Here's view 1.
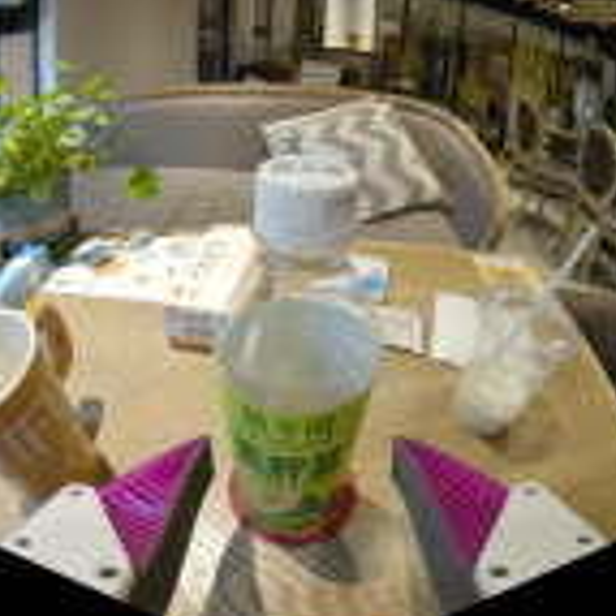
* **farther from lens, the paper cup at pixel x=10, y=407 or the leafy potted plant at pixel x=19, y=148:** leafy potted plant
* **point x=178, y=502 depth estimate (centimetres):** 10.0
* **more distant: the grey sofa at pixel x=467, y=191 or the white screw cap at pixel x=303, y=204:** grey sofa
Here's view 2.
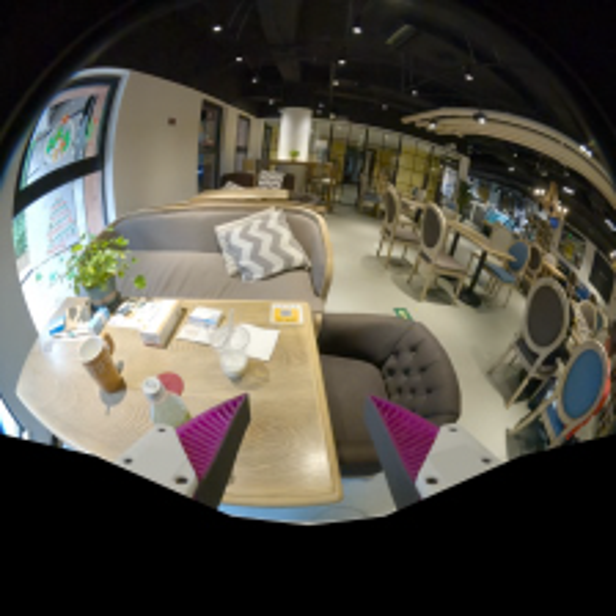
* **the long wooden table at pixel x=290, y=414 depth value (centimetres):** 48.1
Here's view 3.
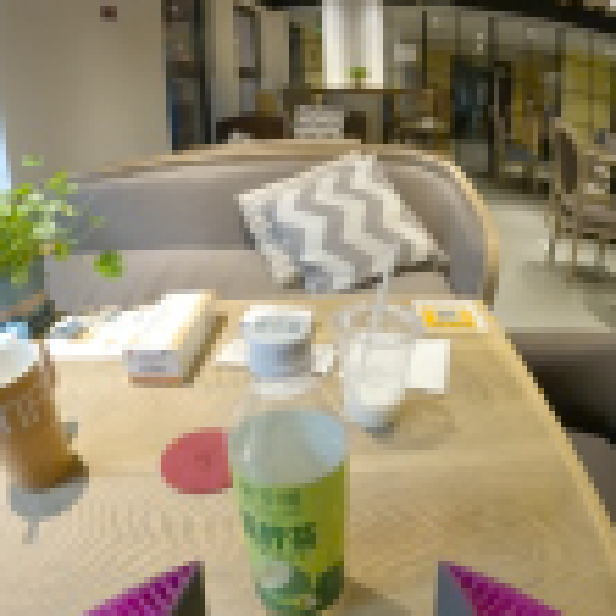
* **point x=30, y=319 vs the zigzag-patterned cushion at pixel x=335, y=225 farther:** zigzag-patterned cushion at pixel x=335, y=225
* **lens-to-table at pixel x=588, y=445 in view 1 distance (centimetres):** 26.7
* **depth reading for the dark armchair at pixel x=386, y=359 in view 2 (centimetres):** 92.8
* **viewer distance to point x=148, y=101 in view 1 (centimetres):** 123.3
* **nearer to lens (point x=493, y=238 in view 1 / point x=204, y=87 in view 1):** point x=493, y=238 in view 1
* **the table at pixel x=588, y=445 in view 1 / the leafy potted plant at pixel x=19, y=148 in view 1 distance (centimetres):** 71.3
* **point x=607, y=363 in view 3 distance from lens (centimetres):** 78.6
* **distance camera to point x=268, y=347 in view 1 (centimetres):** 11.5
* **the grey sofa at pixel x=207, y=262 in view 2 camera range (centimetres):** 142.8
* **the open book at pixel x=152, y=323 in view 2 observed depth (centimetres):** 57.3
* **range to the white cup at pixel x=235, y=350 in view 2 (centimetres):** 48.2
